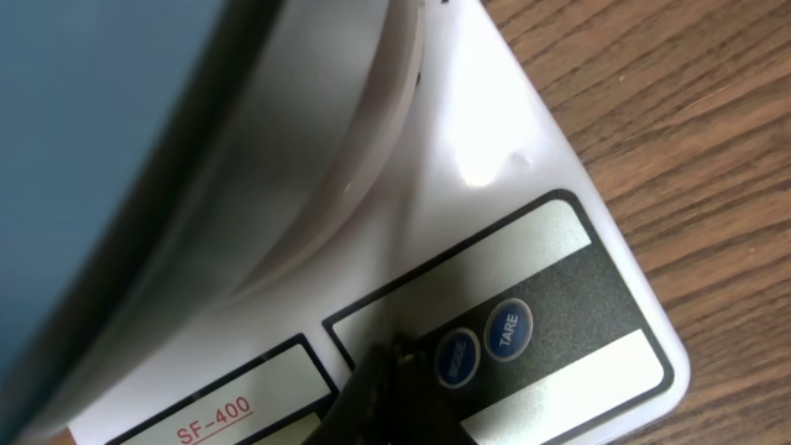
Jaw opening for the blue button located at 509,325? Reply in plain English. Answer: I'd put it at 1.1 cm.
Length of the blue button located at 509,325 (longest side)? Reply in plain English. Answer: My estimate is 1.5 cm.
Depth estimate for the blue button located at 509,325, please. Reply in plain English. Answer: Its depth is about 9.6 cm.
